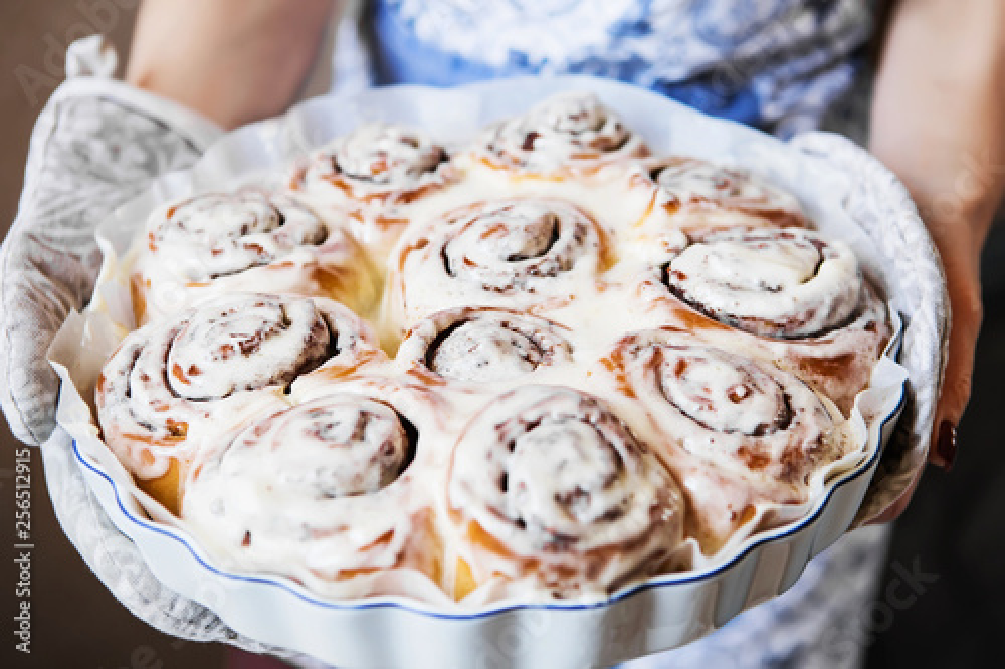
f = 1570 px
Seen from the camera, the cinnamon roll seen at [212, 376] lies at a depth of 532 millimeters.
Of the two objects, the cinnamon roll seen at [212, 376] and the tray of cinnamon rolls, the larger is the tray of cinnamon rolls.
